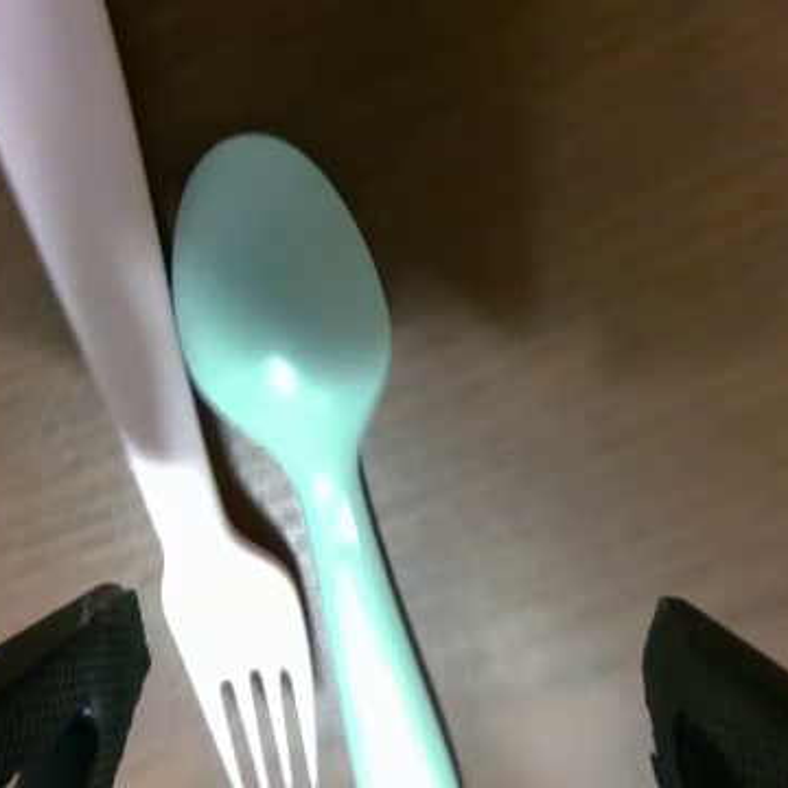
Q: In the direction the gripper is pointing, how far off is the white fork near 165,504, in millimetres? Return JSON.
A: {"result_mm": 31}
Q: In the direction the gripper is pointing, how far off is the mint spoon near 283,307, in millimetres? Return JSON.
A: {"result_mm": 34}
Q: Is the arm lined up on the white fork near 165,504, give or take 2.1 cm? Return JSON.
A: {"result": false}
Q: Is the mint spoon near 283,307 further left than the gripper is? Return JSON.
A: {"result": true}
